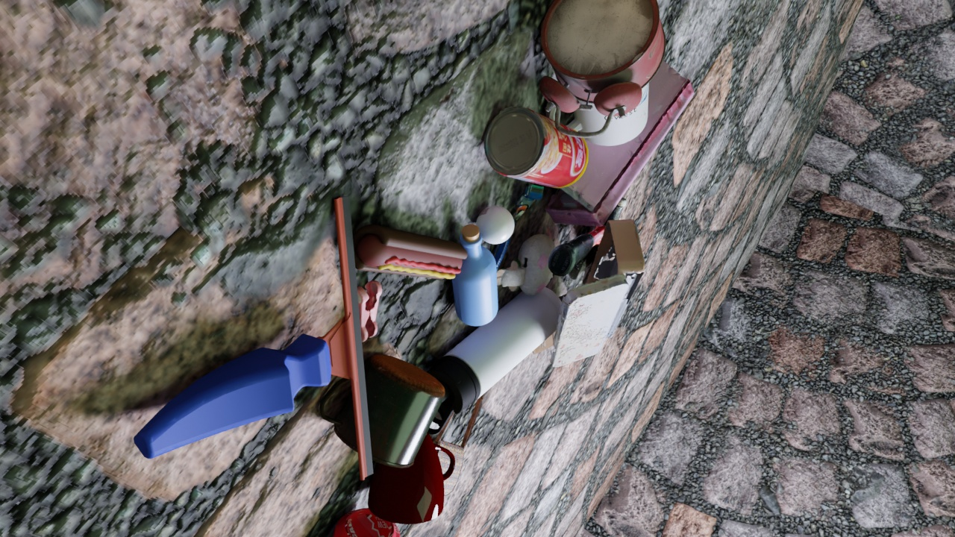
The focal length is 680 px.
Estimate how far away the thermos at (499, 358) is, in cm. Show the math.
Opposite edges: (440, 406), (561, 307)
Real span across the line of sight ≈ 19.4 cm
Apparent span = sqrt((561 - 440)^2 + (406 - 307)^2) = 156 px
Depth = focal length * real span / apparent span = 680 * 19.4 / 156 = 84.6 cm
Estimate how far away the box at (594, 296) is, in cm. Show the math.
Opposite edges: (633, 220), (559, 366)
Real span across the line of sight ≈ 20.5 cm
Apparent span = sqrt((633 - 559)^2 + (366 - 220)^2) = 164 px
Depth = focal length * real span / apparent span = 680 * 20.5 / 164 = 85.0 cm
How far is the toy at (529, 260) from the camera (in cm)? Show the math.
Opposite edges: (548, 235), (503, 287)
Real span across the line of sight ≈ 8.6 cm
Apparent span = sqrt((548 - 503)^2 + (287 - 235)^2) = 69 px
Depth = focal length * real span / apparent span = 680 * 8.6 / 69 = 84.8 cm
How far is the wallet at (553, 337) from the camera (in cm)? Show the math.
Opposite edges: (571, 291), (537, 353)
Real span across the line of sight ≈ 10.5 cm
Apparent span = sqrt((571 - 537)^2 + (353 - 291)^2) = 71 px
Depth = focal length * real span / apparent span = 680 * 10.5 / 71 = 100.6 cm
